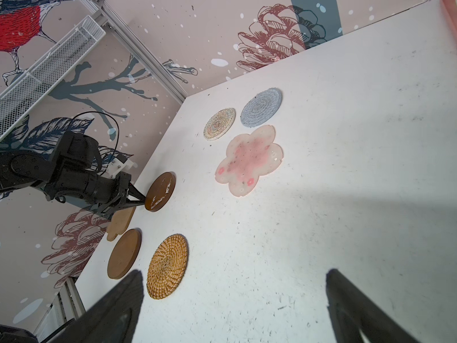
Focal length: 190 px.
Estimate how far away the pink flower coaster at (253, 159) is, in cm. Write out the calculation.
Actual size ≈ 14.0 cm
Edges: (221, 183), (274, 135)
Size in pixels = sqrt((274 - 221)^2 + (183 - 135)^2) = 72 px
Distance = focal length * actual size / size in pixels = 190 * 14.0 / 72 = 36.9 cm
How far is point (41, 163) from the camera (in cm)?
36.2
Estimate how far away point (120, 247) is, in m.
0.488
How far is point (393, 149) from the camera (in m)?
0.242
